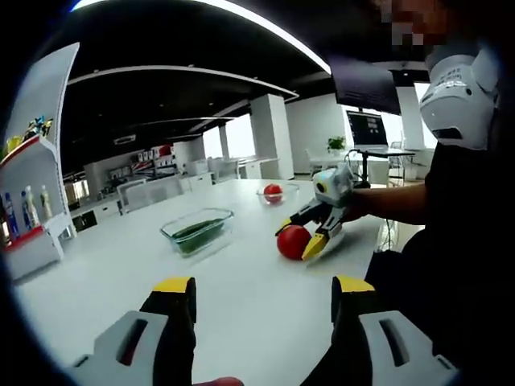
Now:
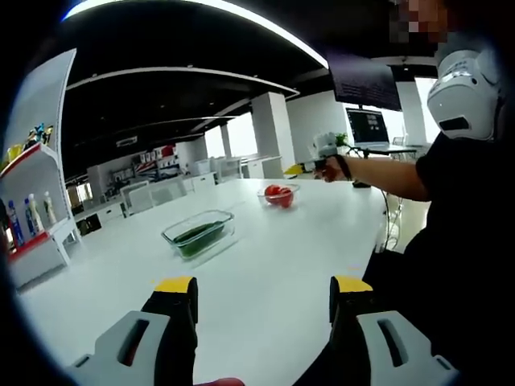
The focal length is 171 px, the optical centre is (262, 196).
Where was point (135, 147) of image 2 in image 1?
[133, 146]
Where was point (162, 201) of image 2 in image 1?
[159, 199]
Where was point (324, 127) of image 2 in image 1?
[324, 130]
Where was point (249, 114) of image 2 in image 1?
[247, 116]
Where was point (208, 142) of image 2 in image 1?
[205, 143]
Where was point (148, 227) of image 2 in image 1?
[145, 224]
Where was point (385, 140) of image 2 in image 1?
[384, 143]
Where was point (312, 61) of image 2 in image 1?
[313, 64]
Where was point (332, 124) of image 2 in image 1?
[332, 127]
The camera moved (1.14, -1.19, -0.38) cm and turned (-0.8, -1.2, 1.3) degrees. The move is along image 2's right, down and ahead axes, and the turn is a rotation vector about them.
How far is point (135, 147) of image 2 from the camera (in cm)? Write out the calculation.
Same point in image 1: (133, 146)
Lens distortion: too large to triangulate
Depth ≈ 464.1 cm
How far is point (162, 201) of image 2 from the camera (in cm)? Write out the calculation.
Same point in image 1: (159, 199)
Lens distortion: too large to triangulate
Depth ≈ 111.5 cm
